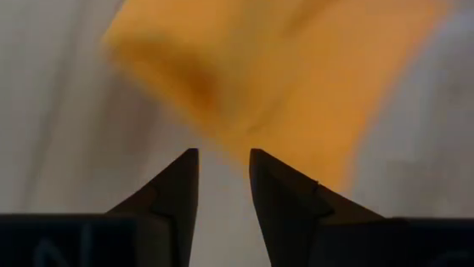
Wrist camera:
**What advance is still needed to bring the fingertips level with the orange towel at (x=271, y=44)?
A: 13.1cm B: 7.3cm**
B

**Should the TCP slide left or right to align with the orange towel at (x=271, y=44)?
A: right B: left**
A

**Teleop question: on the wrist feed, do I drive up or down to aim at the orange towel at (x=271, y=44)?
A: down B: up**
B

